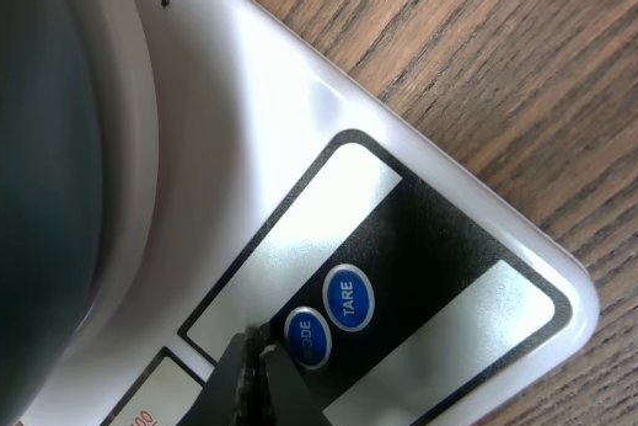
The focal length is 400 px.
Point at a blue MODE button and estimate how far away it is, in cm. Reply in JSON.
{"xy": [305, 337], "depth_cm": 9.2}
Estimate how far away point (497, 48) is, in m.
0.084
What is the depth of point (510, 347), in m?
0.078
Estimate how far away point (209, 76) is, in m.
0.088
